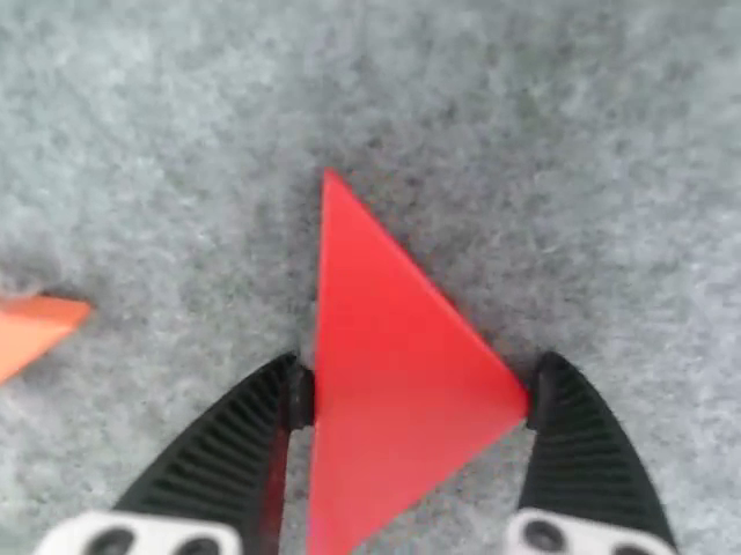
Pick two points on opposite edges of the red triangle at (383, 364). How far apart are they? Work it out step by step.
True size ≈ 4.0 cm
Opposite edges: (315, 362), (507, 369)
Size in pixels = √((507 − 315)² + (369 − 362)²) = 192 px
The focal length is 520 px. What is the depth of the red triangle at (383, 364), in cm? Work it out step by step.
Depth = focal length × true size ÷ size in pixels = 520 × 4.0 ÷ 192 = 10.8 cm
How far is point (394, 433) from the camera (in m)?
0.12
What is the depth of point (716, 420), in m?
0.12
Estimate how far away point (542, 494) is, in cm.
8.3
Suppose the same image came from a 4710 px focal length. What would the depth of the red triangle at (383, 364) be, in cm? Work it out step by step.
Depth = focal length × true size ÷ size in pixels = 4710 × 4.0 ÷ 192 = 98.1 cm
